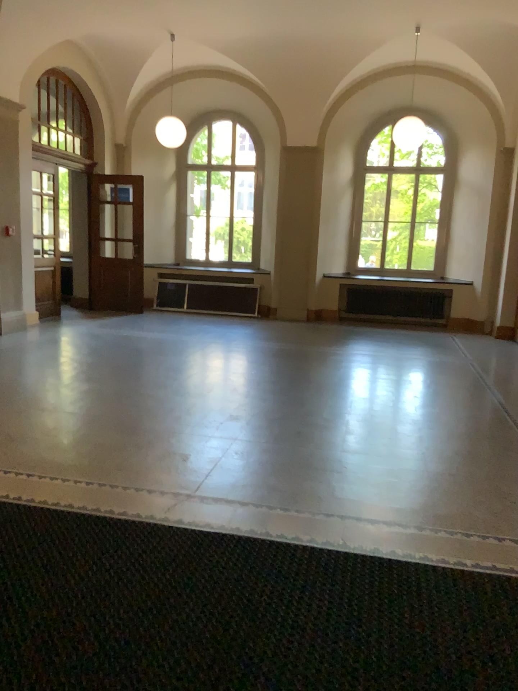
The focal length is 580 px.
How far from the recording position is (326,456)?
13.4 feet

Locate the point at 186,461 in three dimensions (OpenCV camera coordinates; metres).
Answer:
(-0.48, 0.83, 3.89)

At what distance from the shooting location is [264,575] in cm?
261

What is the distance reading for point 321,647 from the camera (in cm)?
214

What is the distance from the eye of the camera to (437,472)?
3.88m

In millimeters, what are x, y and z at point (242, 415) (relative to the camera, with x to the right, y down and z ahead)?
(-128, 659, 4895)

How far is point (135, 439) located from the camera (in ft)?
13.9

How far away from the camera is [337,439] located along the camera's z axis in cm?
442

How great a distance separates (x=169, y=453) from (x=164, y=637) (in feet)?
6.23

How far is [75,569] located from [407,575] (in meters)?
1.51

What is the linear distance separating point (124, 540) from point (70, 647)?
0.78m

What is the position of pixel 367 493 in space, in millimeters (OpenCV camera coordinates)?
(663, 949, 3514)

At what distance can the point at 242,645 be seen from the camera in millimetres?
2137

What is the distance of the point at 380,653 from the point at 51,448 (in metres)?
2.69

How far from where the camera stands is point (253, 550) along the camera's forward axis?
111 inches

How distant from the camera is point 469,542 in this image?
298cm
